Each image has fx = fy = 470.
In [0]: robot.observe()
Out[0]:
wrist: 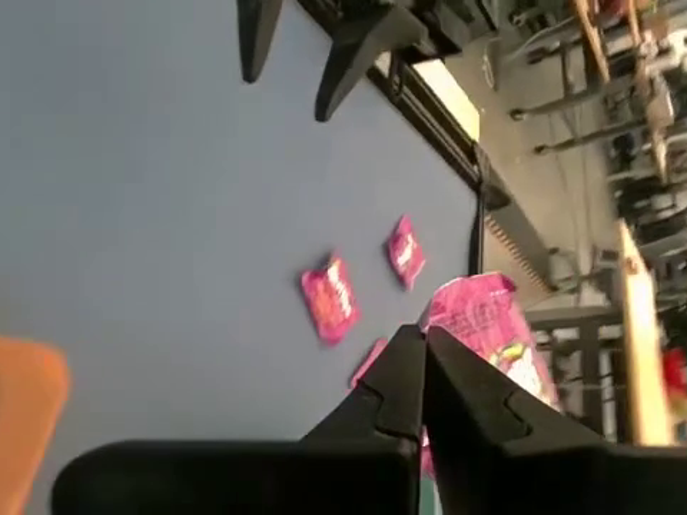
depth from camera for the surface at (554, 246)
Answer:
About 156.6 inches.
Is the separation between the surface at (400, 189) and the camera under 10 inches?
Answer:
No.
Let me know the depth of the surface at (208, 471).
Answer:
About 1.4 inches.
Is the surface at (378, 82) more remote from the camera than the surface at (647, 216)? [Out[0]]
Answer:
No.
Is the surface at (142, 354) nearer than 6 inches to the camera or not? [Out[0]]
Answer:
No.
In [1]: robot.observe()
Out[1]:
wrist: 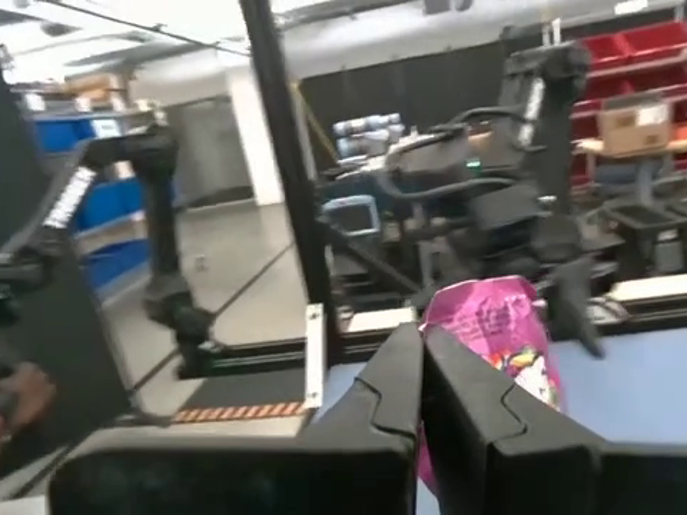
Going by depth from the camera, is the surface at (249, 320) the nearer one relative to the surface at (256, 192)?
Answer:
Yes.
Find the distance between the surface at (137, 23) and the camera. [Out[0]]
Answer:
About 14.6 inches.
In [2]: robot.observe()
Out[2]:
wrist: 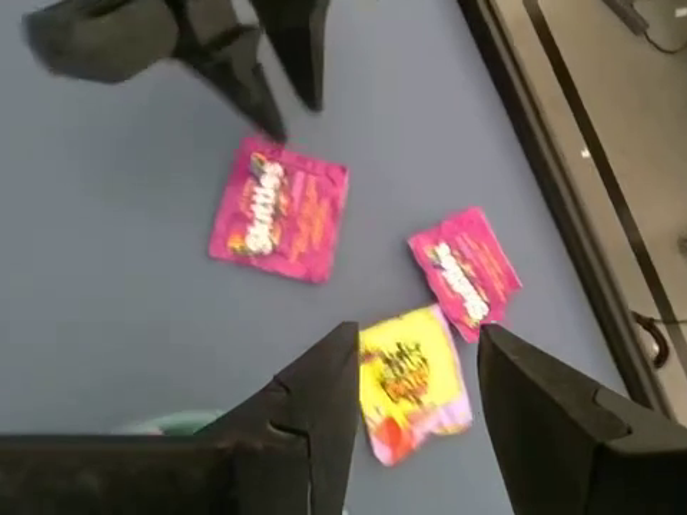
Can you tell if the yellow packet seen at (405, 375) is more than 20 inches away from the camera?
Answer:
No.
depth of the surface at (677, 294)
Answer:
About 61.4 inches.
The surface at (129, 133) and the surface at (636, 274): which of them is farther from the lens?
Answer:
The surface at (636, 274).
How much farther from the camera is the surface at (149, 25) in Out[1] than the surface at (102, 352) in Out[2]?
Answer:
172.2 inches.
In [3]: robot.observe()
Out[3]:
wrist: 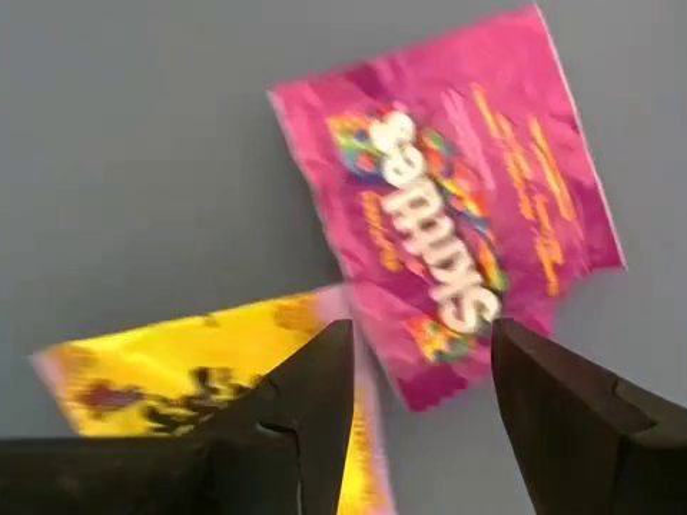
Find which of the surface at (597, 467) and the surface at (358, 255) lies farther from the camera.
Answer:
The surface at (358, 255).
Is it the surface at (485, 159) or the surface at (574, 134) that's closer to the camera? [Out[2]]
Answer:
The surface at (485, 159).
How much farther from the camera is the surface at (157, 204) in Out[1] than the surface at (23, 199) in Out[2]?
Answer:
19.7 inches.
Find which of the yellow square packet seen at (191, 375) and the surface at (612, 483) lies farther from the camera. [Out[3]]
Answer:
The yellow square packet seen at (191, 375).
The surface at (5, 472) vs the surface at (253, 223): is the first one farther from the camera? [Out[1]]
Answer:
No.
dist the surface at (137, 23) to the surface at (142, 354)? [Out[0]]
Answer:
About 9.9 inches.
